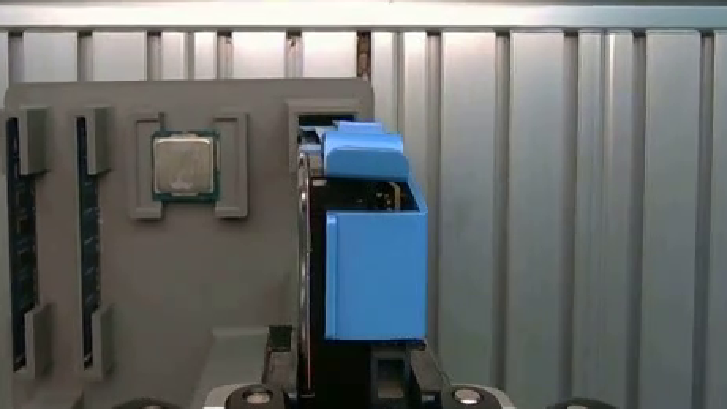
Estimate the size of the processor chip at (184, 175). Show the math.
Actual span ≈ 3.6 cm
Edges: (184, 133), (184, 199)
Span in pixels = 199 − 133 = 66 px
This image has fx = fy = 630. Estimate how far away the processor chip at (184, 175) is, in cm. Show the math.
Depth = focal length × actual span ÷ span in pixels = 630 × 3.6 ÷ 66 = 34.4 cm
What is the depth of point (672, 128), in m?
0.361
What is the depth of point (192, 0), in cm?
35.7
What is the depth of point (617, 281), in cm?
36.4
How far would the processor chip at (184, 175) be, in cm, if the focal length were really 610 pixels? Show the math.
Depth = focal length × actual span ÷ span in pixels = 610 × 3.6 ÷ 66 = 33.3 cm
